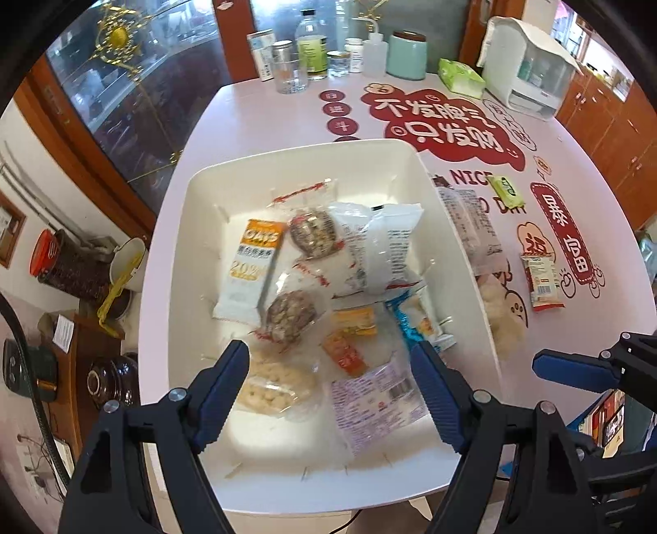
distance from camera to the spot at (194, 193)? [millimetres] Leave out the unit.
234
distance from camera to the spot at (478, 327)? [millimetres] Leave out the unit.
166
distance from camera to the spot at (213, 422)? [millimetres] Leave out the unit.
69
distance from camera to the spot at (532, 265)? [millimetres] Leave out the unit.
253
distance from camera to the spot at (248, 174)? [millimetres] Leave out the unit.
252
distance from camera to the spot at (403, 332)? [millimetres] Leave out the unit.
225
